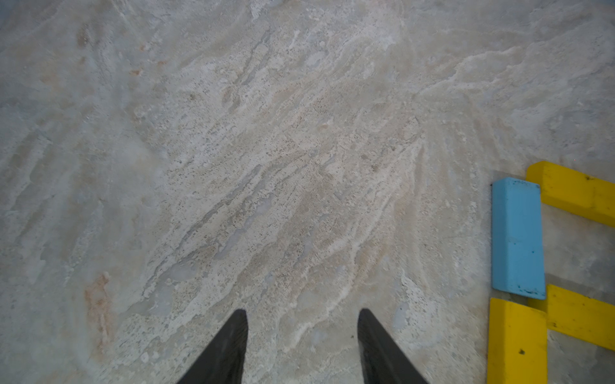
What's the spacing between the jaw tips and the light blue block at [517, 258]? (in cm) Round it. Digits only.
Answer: 18
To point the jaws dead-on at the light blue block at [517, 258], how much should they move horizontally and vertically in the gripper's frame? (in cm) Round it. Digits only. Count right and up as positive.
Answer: (17, -3)
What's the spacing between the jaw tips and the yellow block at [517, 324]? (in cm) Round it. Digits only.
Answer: 17
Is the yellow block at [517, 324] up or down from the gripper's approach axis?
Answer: down
